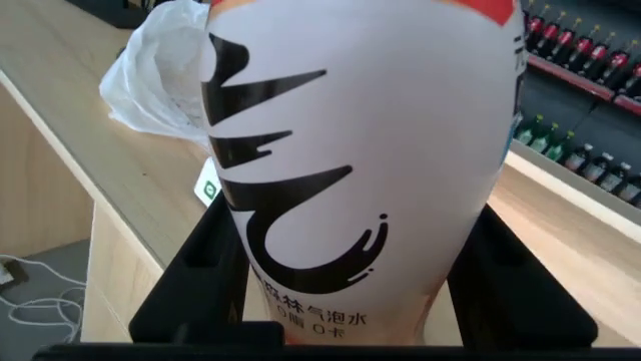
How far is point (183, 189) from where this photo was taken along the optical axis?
0.413 m

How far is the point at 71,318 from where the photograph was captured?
1068 mm

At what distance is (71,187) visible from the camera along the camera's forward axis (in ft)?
3.850

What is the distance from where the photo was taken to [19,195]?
107.8 centimetres

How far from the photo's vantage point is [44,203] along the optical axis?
114.9 centimetres

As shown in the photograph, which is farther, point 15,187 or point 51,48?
point 15,187

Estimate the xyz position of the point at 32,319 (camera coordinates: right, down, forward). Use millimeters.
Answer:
(-915, 438, 1033)

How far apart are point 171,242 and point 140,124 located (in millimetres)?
204

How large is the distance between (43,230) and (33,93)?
1033mm

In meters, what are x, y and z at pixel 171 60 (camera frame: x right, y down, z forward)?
(-0.273, -0.223, 0.599)

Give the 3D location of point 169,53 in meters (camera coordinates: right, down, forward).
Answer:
(-0.273, -0.232, 0.589)

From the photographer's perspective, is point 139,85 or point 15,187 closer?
point 139,85

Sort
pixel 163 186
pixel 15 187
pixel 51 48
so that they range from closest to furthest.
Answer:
1. pixel 163 186
2. pixel 51 48
3. pixel 15 187

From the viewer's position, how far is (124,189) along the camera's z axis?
1.219 feet

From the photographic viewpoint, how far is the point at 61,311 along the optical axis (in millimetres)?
1074

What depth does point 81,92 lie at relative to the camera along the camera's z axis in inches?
19.01

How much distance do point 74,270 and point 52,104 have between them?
40.87 inches

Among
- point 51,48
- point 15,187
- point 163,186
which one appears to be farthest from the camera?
point 15,187

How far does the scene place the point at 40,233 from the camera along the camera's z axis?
3.914ft

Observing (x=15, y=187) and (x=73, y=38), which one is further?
(x=15, y=187)

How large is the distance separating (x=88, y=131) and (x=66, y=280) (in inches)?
40.98

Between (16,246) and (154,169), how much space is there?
117.9 centimetres
